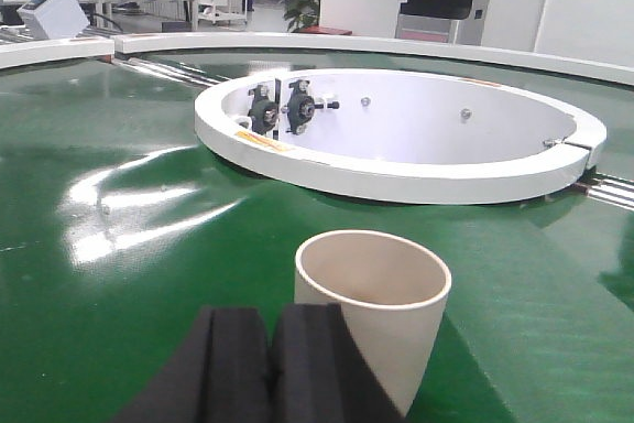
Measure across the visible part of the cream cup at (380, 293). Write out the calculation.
Physical size ≈ 8.1 cm
Opposite edges: (323, 233), (432, 348)
Size in the image = √((432 - 323)² + (348 - 233)²) = 158 px
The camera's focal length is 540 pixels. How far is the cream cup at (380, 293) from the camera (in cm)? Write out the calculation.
Depth = focal length · physical size / size in the image = 540 · 8.1 / 158 = 27.7 cm
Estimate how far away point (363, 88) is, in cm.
109.5
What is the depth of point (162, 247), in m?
0.48
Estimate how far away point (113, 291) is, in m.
0.41
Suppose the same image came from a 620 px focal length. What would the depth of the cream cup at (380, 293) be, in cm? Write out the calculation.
Depth = focal length · physical size / size in the image = 620 · 8.1 / 158 = 31.8 cm
